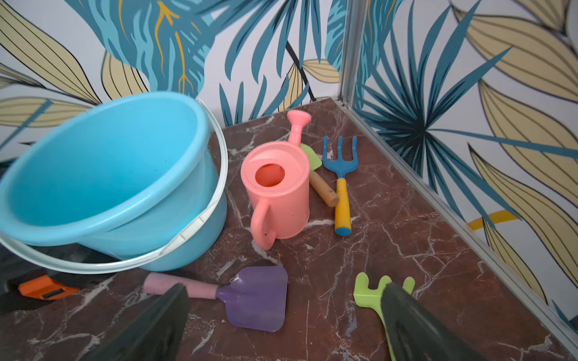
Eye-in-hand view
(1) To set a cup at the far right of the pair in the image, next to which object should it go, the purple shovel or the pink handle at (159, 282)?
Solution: the purple shovel
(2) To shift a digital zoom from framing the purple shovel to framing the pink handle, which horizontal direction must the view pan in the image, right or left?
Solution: left
